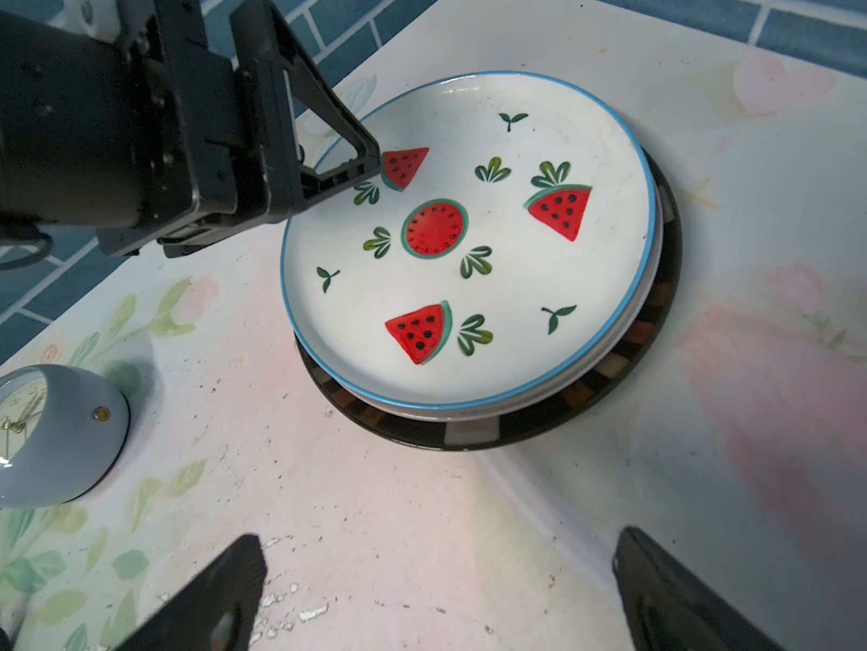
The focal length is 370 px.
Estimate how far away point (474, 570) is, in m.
0.17
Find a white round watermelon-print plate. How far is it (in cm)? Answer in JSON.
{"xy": [463, 272], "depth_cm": 20.5}
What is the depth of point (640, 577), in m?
0.08
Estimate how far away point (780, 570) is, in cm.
14.4
